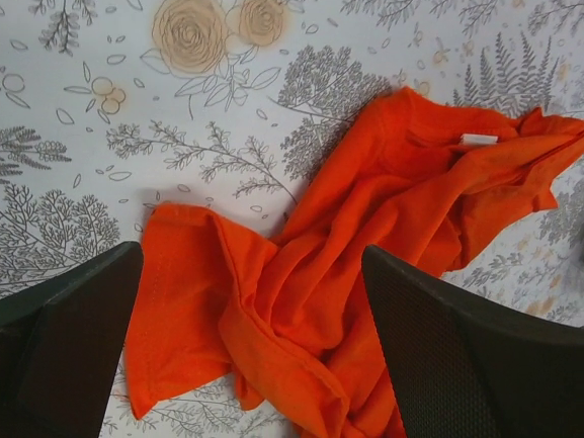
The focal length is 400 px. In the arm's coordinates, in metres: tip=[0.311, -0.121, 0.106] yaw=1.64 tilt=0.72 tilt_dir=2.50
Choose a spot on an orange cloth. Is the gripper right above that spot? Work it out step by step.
Orange cloth: pixel (274, 311)
Where the gripper would land: (171, 187)
Offset right in the image ≈ 0.047 m
Offset up in the image ≈ -0.075 m
Image right, in the arm's axes = (cos(yaw), sin(yaw)) = (cos(1.64), sin(1.64)) = (-0.069, 0.998)
Image up, in the arm's axes = (-sin(yaw), cos(yaw)) = (-0.998, -0.069)
Move = offset right · image right + offset up · image up = 0.047 · (-0.069, 0.998) + (-0.075) · (-0.998, -0.069) = (0.072, 0.052) m
New position = tip + move = (0.311, -0.121) + (0.072, 0.052) = (0.383, -0.069) m
Length of the move = √(0.072² + 0.052²) = 0.089 m
Lined up (within 0.02 m)? 0.089 ≥ 0.02, so no
